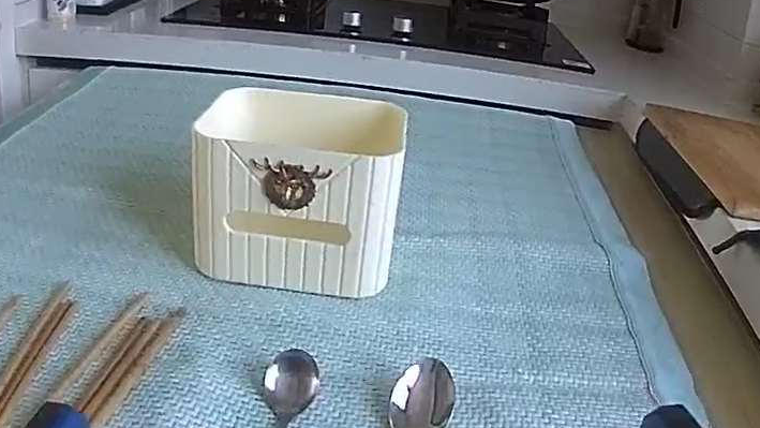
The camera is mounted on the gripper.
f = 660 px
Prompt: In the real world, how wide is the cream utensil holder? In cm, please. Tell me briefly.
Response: About 15.7 centimetres.

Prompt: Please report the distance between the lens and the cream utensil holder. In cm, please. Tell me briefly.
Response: Roughly 47.8 centimetres from the viewpoint.

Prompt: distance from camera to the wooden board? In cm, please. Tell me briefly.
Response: 65.7 centimetres.

